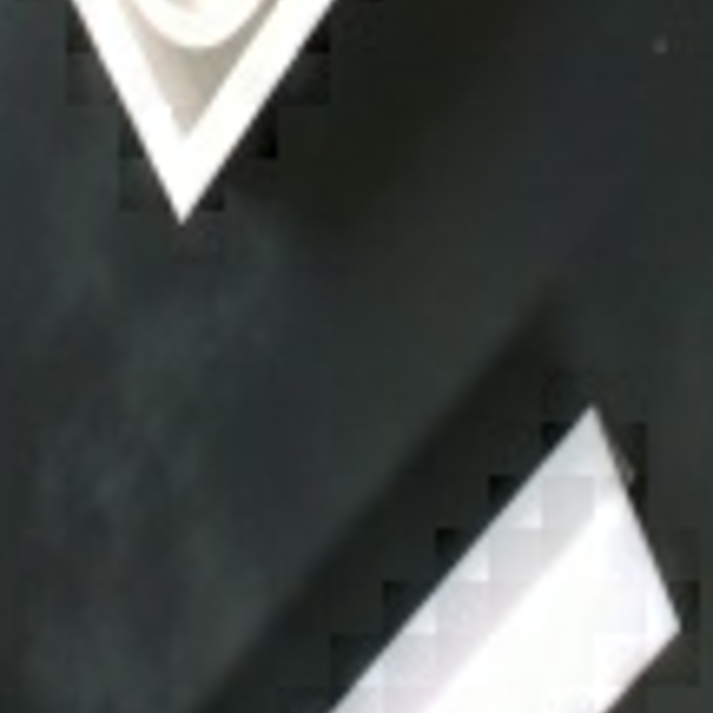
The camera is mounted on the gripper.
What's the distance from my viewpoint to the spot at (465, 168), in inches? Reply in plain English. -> The range from the camera to the spot at (465, 168) is 8.9 in.
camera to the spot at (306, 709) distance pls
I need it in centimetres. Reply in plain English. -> From the viewpoint of this photo, the spot at (306, 709) is 24.7 cm away.
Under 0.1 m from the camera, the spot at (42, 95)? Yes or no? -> No
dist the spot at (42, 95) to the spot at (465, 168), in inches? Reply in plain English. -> In the real scene, the spot at (42, 95) and the spot at (465, 168) are separated by 3.7 in, point to point.
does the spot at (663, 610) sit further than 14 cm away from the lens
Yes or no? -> Yes
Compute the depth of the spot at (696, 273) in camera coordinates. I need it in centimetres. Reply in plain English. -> The depth of the spot at (696, 273) is 22.9 cm.
